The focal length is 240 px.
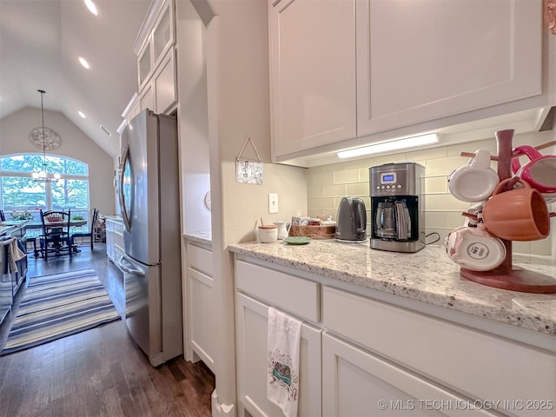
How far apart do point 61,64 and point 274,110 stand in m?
5.80

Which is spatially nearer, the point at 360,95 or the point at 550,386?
the point at 550,386

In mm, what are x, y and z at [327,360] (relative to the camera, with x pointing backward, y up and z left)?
(-810, -520, -171)

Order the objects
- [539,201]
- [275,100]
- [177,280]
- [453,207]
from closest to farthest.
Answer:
[539,201]
[453,207]
[275,100]
[177,280]

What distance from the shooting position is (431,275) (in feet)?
2.24

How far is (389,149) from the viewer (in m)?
1.18

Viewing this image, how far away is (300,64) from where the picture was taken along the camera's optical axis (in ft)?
4.04

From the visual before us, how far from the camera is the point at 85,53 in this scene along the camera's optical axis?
3578 mm

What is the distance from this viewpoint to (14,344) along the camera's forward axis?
1939 mm

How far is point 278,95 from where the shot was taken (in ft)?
4.44

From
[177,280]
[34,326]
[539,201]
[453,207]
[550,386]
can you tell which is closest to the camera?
[550,386]

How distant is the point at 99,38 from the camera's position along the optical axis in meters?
3.03

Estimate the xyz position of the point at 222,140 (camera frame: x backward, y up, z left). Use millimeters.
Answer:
(-1214, 351, 284)

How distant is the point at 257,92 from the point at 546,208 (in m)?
1.28

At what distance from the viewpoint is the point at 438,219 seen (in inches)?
44.5

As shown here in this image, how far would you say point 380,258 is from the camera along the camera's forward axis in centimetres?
91

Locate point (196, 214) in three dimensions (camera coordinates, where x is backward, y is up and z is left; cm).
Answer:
(-185, -4, 64)

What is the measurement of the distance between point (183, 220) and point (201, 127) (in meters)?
0.73

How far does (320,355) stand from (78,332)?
2.43m

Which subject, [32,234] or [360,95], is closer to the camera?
[360,95]

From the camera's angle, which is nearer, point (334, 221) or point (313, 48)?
point (313, 48)

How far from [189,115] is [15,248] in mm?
2576

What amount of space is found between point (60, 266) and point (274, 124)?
5.14m
